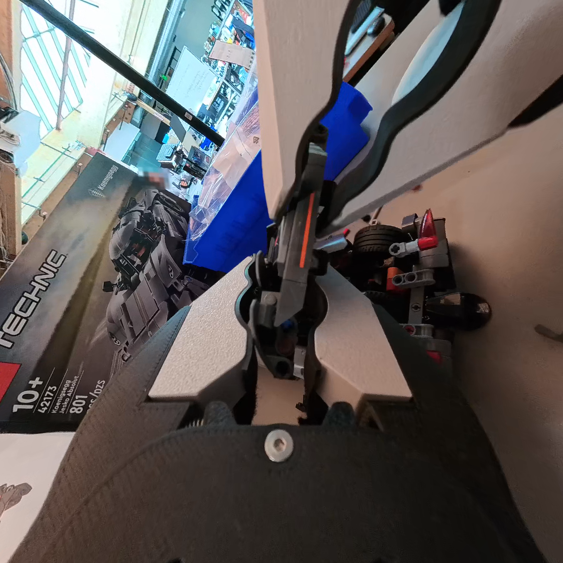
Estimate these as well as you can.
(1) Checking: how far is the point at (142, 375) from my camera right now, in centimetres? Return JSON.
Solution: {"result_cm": 6.7}
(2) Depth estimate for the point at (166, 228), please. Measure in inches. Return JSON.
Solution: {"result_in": 16.0}
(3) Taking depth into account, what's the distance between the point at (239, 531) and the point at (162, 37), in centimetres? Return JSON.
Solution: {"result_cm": 671.2}
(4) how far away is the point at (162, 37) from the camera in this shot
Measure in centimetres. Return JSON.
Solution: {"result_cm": 440.8}
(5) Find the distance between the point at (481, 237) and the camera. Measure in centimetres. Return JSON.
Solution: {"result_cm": 15.8}
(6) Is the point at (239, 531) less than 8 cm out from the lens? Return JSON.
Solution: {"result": true}
